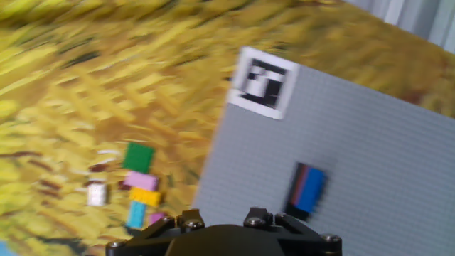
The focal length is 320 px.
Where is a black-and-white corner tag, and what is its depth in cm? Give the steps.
Location: (264, 80)
Opposite edges: (235, 73), (291, 93)
Span in the image = sqrt((291 - 235)^2 + (93 - 73)^2) = 59 px
Actual span ≈ 7.2 cm
Distance from the camera = focal length * actual span / span in the image = 320 * 7.2 / 59 = 39.1 cm
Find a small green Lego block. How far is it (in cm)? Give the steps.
Location: (139, 153)
Opposite edges: (126, 154), (150, 162)
Span in the image = sqrt((150 - 126)^2 + (162 - 154)^2) = 25 px
Actual span ≈ 3.0 cm
Distance from the camera = focal length * actual span / span in the image = 320 * 3.0 / 25 = 38.4 cm
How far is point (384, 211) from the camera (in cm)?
38.9
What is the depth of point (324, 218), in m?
0.39
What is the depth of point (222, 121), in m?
0.38
